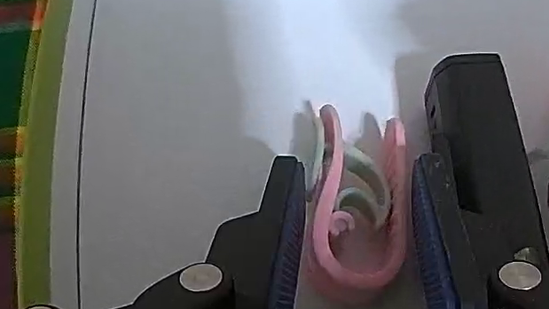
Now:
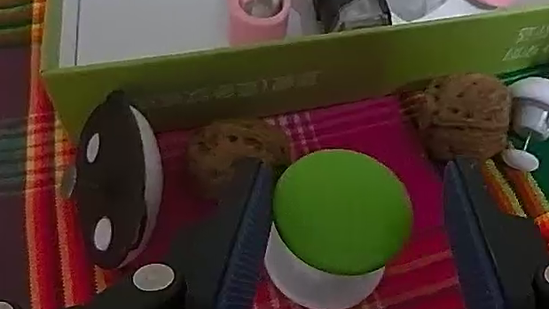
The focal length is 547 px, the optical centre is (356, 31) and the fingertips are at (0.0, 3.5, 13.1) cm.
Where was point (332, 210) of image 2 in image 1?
out of view
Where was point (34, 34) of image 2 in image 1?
[14, 214]
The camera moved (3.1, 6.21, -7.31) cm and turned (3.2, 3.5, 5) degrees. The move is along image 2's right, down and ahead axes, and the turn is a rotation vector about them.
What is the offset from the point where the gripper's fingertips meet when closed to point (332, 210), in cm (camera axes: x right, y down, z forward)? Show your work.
Same point in image 1: out of view, so can't triangulate
Depth by eye ≈ 12.3 cm
Right of the camera ≈ -0.6 cm
Down from the camera ≈ 4.2 cm
From the fingertips = (right, down, depth) − fingertips = (-0.6, 4.2, 12.3) − (0.0, 3.5, 13.1) = (-0.6, 0.7, -0.8) cm
Is that point where the fingertips would close? yes
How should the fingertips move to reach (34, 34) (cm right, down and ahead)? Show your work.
Same point in image 1: (14, 214)
Lens distortion: too large to triangulate
Depth by eye ≈ 18.4 cm
Right of the camera ≈ -12.4 cm
Down from the camera ≈ 0.1 cm
From the fingertips = (right, down, depth) − fingertips = (-12.4, 0.1, 18.4) − (0.0, 3.5, 13.1) = (-12.4, -3.4, 5.3) cm
Is that point where the fingertips would close? no
